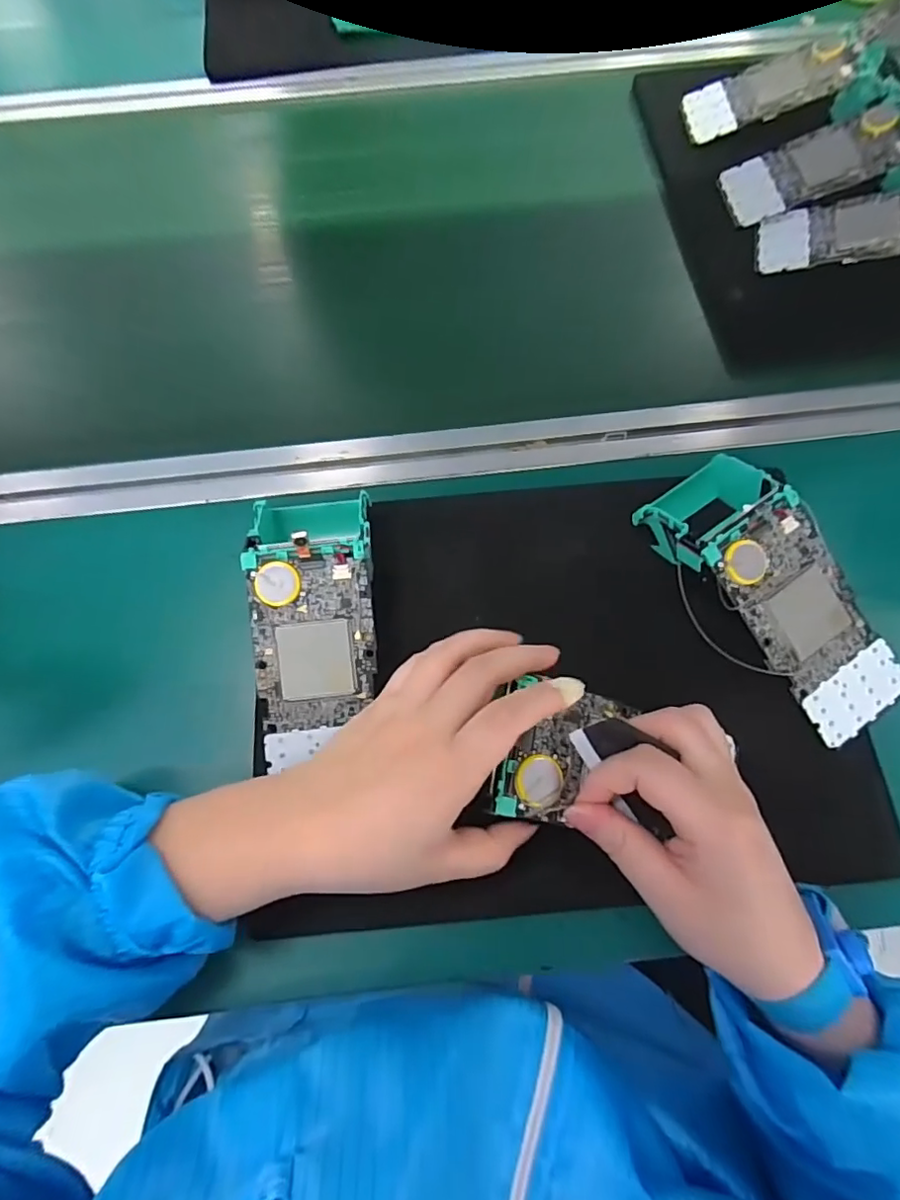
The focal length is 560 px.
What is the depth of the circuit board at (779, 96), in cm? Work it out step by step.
Endpoints: (684, 123), (856, 53)
Real size ≈ 15.8 cm
Size in the image = sqrt((856 - 684)^2 + (123 - 53)^2) = 186 px
Distance from the camera = focal length * real size / size in the image = 560 * 15.8 / 186 = 47.6 cm
